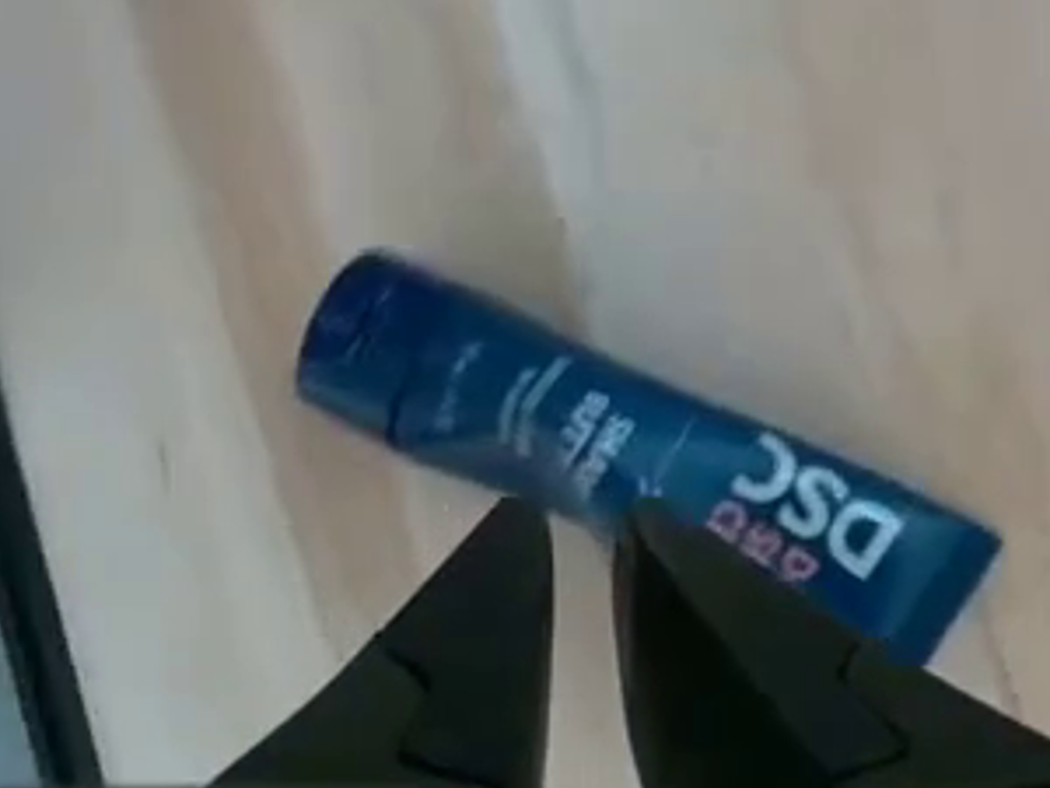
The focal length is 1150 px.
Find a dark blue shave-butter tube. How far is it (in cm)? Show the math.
Pixel: (432, 365)
Edge pixels: (313, 315), (960, 608)
Size in the image = √((960 − 313)² + (608 − 315)²) = 710 px
Physical size ≈ 10.2 cm
Distance = focal length × physical size / size in the image = 1150 × 10.2 / 710 = 16.5 cm
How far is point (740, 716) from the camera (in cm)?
7.6
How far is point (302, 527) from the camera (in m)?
0.216
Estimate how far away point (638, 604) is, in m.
0.101
